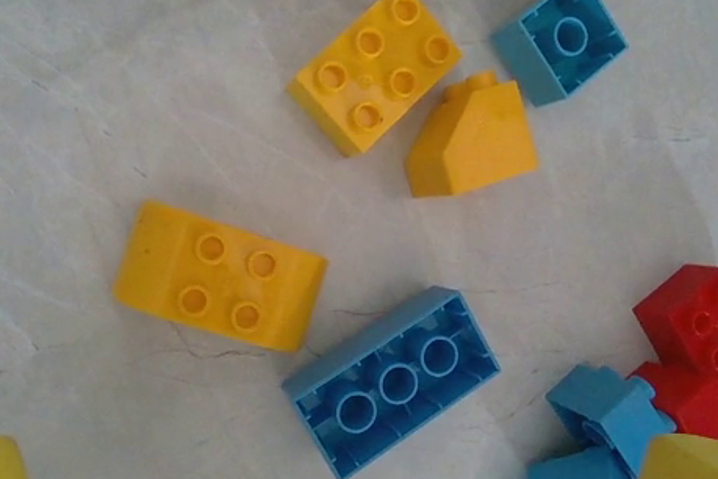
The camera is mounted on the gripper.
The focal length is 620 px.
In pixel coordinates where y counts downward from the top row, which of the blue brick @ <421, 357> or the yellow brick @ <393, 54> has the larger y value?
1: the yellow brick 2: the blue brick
2

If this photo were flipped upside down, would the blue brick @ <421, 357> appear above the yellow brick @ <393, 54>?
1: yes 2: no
1

